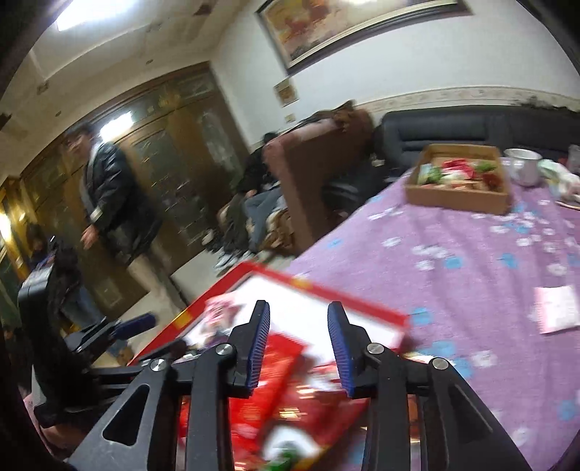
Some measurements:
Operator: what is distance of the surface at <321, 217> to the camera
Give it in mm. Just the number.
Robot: 1444
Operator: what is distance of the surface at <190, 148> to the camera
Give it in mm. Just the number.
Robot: 2527
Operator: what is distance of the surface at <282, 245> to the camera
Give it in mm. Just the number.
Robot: 1738
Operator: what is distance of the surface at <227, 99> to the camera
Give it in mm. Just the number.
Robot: 2638
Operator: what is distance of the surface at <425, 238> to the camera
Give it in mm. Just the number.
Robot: 277
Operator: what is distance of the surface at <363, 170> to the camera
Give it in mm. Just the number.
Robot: 1349
